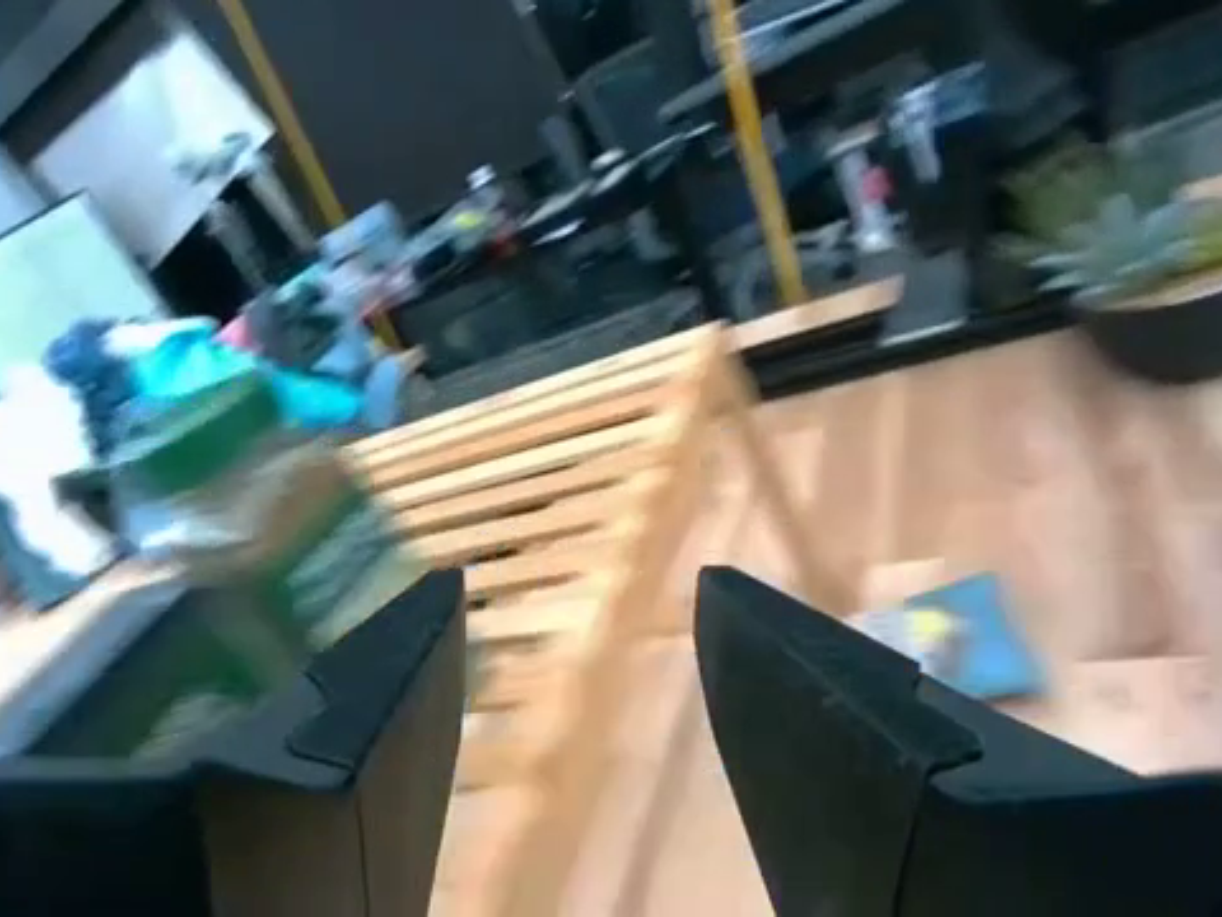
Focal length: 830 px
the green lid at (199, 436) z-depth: 20.1 centimetres
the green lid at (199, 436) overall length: 4.0 centimetres
